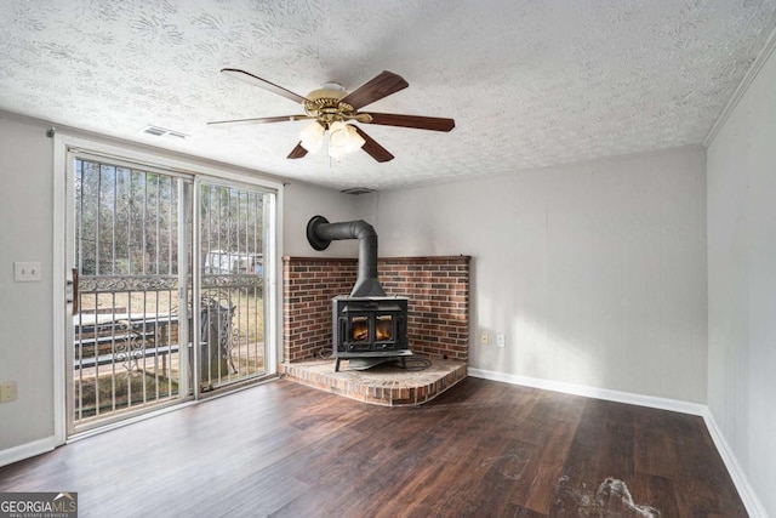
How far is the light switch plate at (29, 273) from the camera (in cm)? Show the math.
Endpoints: (13, 272), (41, 272)
Physical span ~ 18.8 cm
Span in pixels = 41 - 13 = 28 px
Focal length ~ 360 px
Depth = focal length * physical span / span in pixels = 360 * 18.8 / 28 = 241.7 cm
